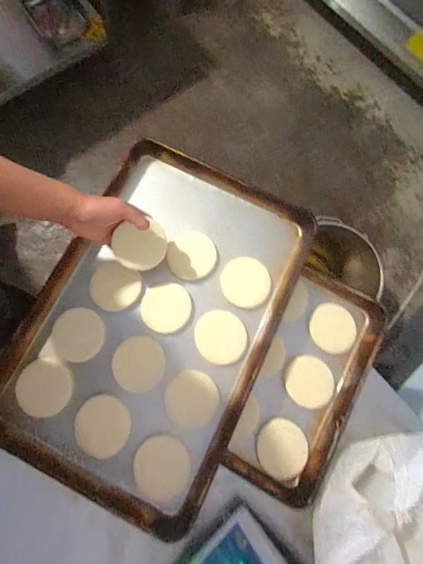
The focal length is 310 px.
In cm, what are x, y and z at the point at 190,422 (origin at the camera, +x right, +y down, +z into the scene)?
(-3.9, 24.4, 56.6)

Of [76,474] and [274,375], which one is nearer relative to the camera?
[76,474]

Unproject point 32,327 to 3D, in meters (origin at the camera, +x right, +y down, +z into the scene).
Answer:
(-0.329, 0.082, 0.556)

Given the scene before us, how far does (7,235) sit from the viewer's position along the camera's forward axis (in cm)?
47.7

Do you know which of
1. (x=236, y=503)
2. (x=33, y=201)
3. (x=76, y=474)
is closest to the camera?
(x=33, y=201)

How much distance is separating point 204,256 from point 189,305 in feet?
0.339

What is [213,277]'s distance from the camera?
61.8cm

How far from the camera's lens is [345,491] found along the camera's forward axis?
23.51 inches

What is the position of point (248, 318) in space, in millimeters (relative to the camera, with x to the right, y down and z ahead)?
(67, 67, 605)

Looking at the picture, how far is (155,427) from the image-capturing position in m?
0.565

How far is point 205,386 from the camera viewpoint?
22.63 inches

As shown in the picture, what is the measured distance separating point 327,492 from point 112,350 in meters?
0.462

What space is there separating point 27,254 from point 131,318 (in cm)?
21.7

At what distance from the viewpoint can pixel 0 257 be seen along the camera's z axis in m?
0.491

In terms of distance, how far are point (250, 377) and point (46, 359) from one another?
1.210ft

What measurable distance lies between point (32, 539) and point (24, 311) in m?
0.481

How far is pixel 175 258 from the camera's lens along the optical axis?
2.008ft

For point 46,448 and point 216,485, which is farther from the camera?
point 216,485

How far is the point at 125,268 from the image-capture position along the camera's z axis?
58.7 centimetres

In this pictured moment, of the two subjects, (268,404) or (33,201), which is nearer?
(33,201)

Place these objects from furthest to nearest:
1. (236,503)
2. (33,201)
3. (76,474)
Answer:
(236,503) → (76,474) → (33,201)

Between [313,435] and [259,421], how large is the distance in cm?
10.4

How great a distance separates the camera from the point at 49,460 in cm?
52.1
